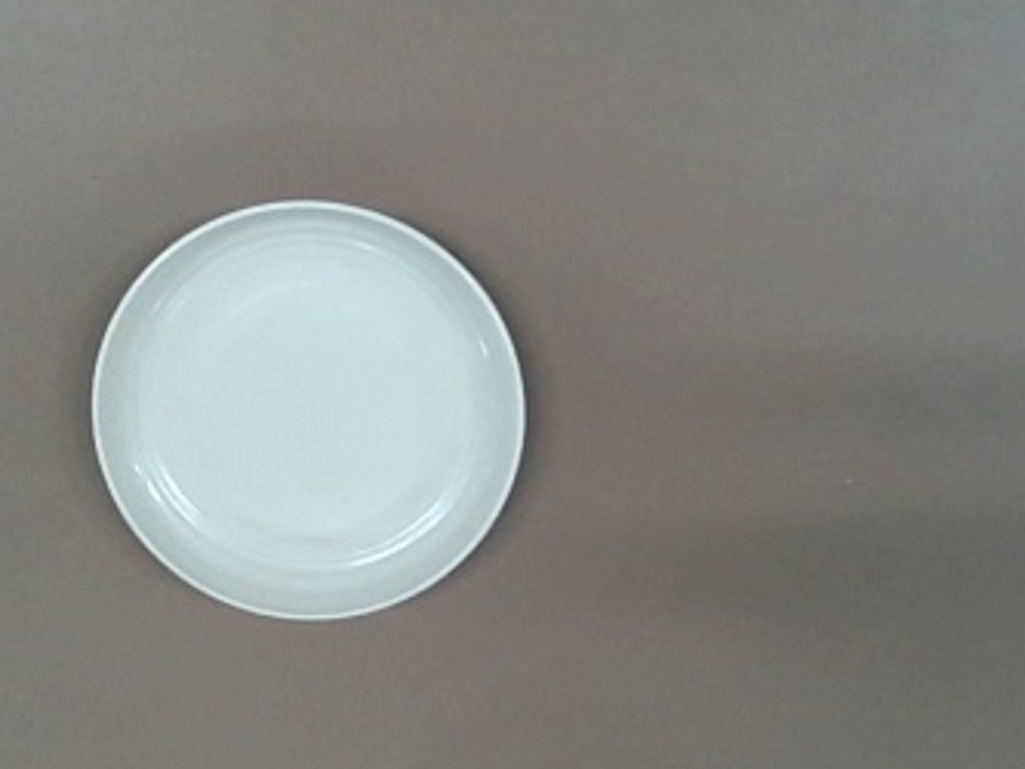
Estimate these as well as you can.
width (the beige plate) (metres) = 0.20
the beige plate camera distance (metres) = 0.57
